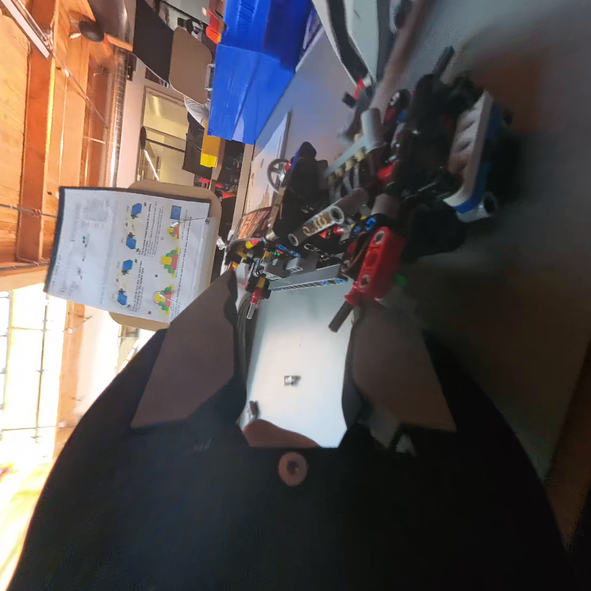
When you look at this picture and think about how far things are from the camera, which would you say is nearer, pixel x=252, y=81 or pixel x=431, y=83?
1) pixel x=431, y=83
2) pixel x=252, y=81
1
Is the chassis located at x=367, y=207 in front of pixel x=30, y=5, as seen from the camera?
1) No
2) Yes
2
Farther one, pixel x=162, y=429 or pixel x=230, y=84?
1) pixel x=162, y=429
2) pixel x=230, y=84
2
depth from camera for pixel x=480, y=441
1) 5.8 centimetres
2) 8.1 centimetres
1
If I drew a straight line from pixel x=30, y=5 to the chassis located at x=367, y=207, how long would it be?
1) 1569.5 centimetres
2) 693.4 centimetres
3) 1043.2 centimetres
2
How far off is pixel x=539, y=574 from whoever took this picture?
1) 5.8 centimetres
2) 4.1 centimetres
2
